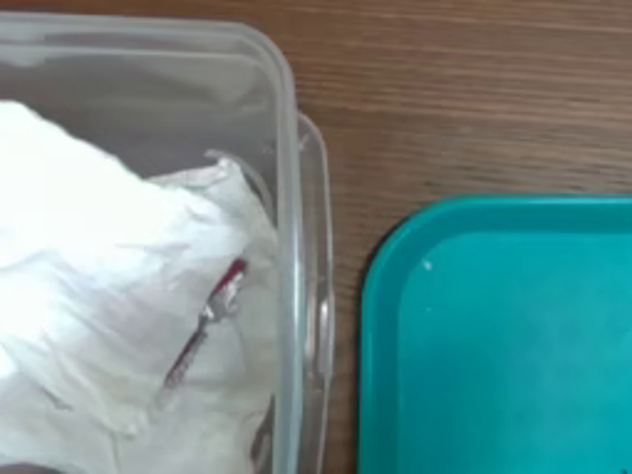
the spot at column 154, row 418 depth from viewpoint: 306 millimetres
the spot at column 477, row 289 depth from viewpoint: 336 millimetres
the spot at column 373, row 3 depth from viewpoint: 358 millimetres
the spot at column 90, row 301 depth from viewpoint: 309 millimetres
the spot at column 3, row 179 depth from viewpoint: 311 millimetres
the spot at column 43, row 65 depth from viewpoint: 290 millimetres
